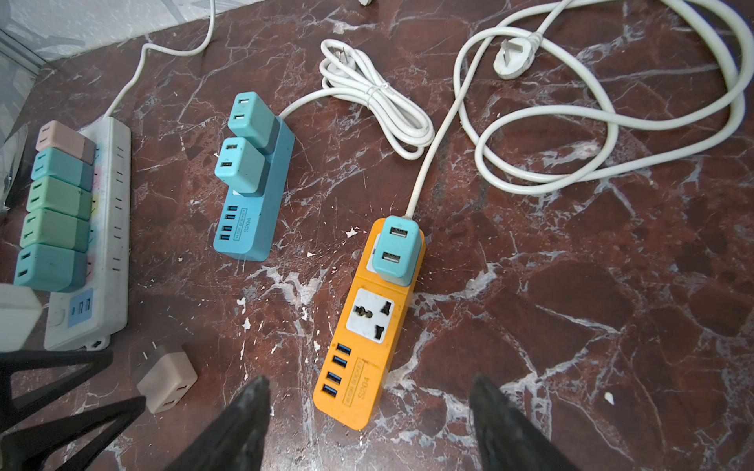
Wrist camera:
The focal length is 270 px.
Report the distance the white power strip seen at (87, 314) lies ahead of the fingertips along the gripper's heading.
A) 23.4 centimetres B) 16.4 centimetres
B
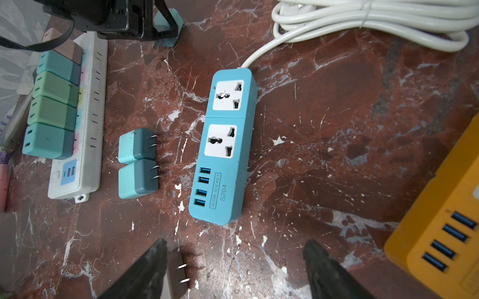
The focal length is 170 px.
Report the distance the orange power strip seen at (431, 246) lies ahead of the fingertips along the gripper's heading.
1.2 centimetres.
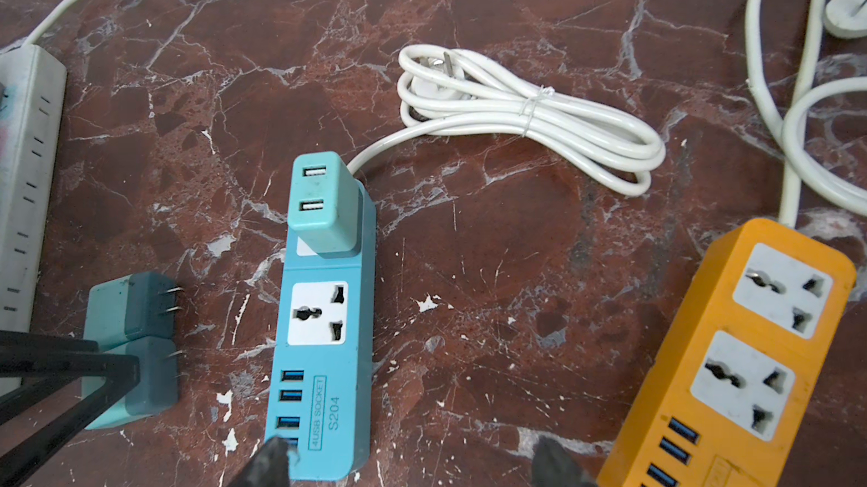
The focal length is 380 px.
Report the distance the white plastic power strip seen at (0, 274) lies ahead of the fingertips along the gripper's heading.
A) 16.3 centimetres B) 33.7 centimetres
A
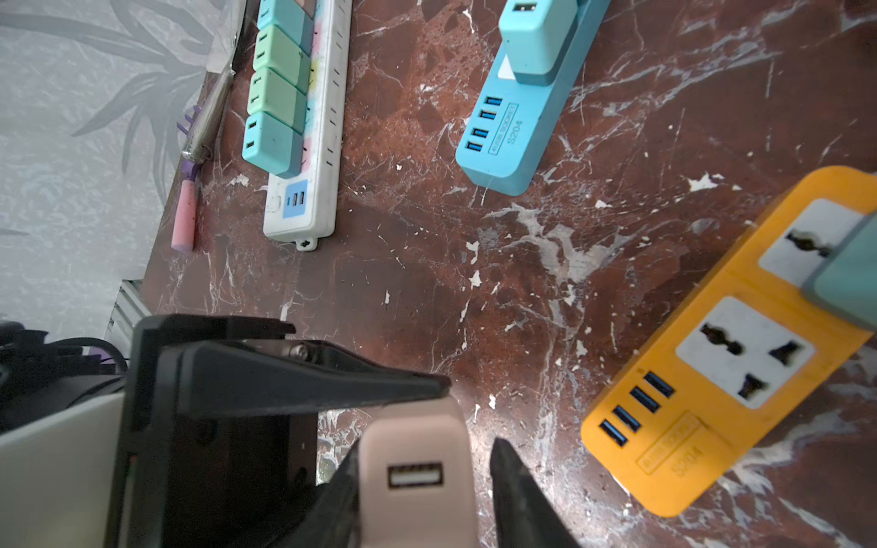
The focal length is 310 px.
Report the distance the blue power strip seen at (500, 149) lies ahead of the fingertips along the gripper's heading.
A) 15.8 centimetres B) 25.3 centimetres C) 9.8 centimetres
A
